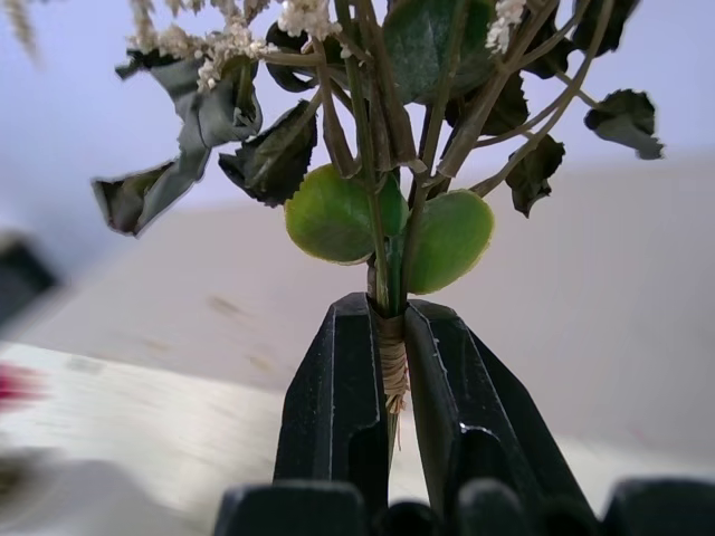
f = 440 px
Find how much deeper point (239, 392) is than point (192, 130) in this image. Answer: About 0.316 meters
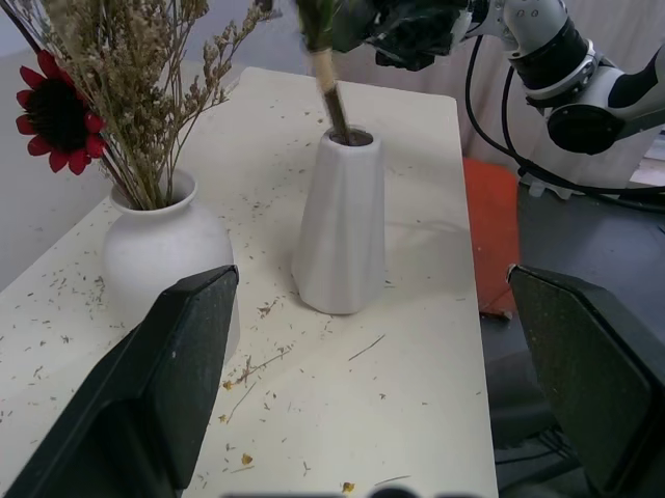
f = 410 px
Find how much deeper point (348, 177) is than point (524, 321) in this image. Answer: About 0.163 meters
